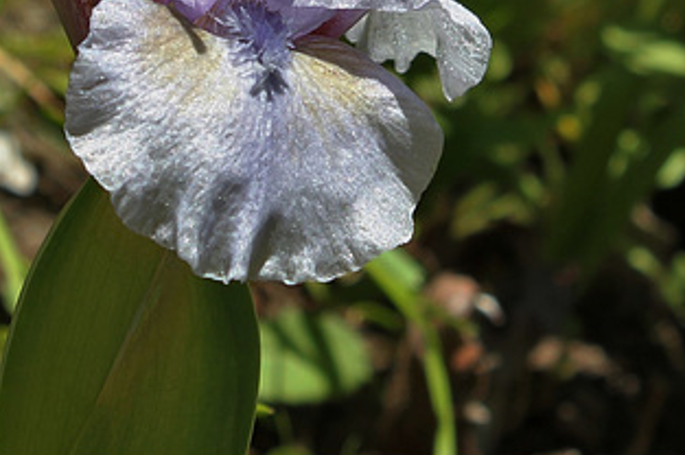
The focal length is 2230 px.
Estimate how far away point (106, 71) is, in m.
0.27
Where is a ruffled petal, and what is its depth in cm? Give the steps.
Location: (246, 143)
Edge pixels: (71, 82), (416, 200)
Size in the image = √((416 - 71)² + (200 - 82)²) = 365 px
Physical size ≈ 4.5 cm
Distance = focal length · physical size / size in the image = 2230 · 4.5 / 365 = 27.5 cm
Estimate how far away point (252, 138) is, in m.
0.28
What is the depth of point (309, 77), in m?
0.29
